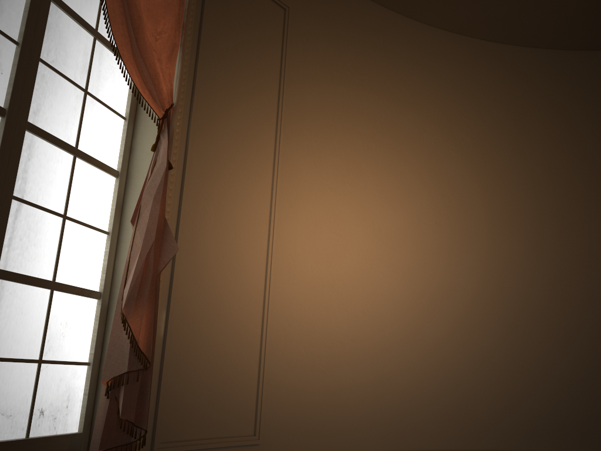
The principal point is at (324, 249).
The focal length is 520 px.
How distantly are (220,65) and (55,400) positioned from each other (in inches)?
77.2

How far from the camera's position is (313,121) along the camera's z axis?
3.56 meters

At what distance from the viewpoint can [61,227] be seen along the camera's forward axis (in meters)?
2.30

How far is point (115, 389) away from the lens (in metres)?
2.28

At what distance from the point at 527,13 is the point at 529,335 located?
2575 millimetres

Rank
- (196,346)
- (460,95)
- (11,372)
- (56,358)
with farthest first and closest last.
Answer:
1. (460,95)
2. (196,346)
3. (56,358)
4. (11,372)

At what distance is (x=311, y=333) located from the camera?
3267 mm

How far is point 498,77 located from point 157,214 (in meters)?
3.35

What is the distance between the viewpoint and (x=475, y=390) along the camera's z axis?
381 cm

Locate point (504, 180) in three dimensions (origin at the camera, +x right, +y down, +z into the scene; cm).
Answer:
(148, -57, 427)

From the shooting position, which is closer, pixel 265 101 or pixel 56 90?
pixel 56 90

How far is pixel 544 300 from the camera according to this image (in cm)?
408

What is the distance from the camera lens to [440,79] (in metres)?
4.32

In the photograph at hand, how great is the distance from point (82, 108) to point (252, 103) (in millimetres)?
1046

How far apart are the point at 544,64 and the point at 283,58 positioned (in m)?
2.53

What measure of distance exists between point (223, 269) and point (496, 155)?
2.61m

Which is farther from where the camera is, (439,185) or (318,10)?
(439,185)

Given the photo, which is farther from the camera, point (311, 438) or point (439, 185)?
point (439, 185)

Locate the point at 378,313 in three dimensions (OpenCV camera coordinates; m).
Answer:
(0.37, 0.45, 3.61)

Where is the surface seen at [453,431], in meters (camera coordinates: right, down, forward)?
(0.91, 1.29, 3.68)

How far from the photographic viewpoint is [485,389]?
3.83 m

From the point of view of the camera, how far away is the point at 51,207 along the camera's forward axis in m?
2.26

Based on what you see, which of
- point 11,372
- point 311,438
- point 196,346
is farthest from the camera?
point 311,438
